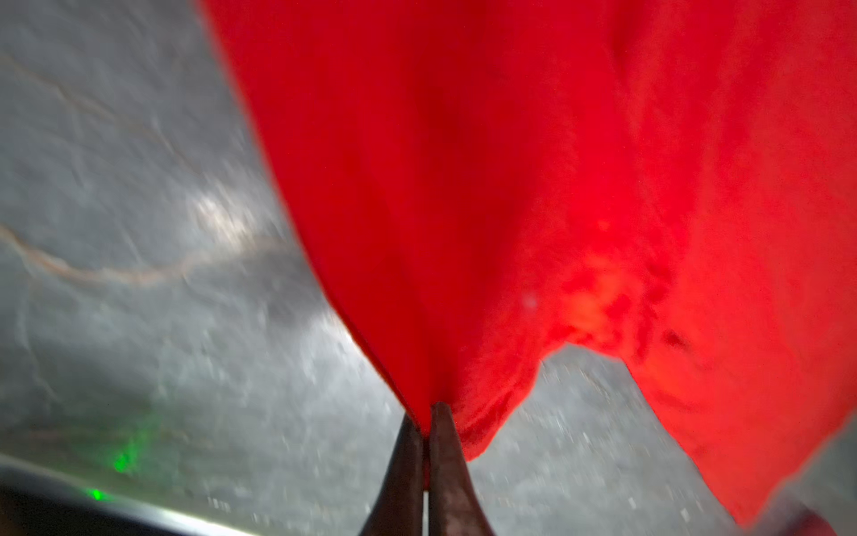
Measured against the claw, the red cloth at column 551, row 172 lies right.
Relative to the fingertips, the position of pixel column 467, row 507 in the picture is lower.
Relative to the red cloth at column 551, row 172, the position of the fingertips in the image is lower.
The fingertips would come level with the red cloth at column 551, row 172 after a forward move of 58 mm.
